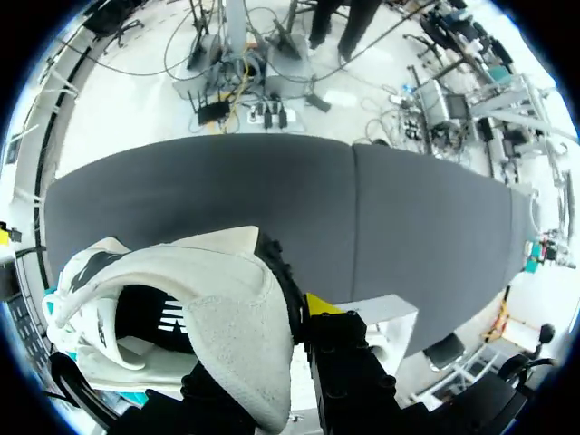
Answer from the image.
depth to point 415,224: 42.6 centimeters
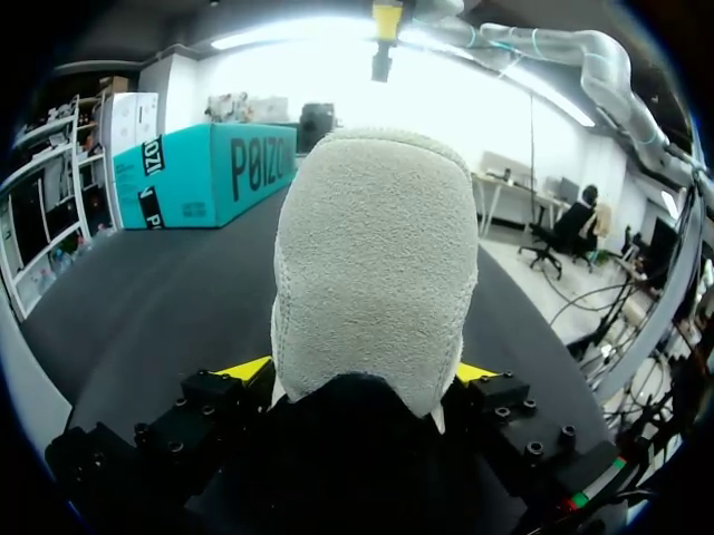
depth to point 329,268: 6.6 centimeters
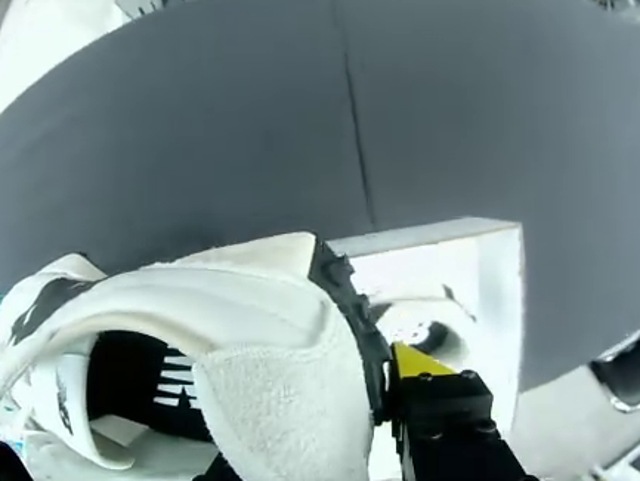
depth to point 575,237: 34.8 centimeters
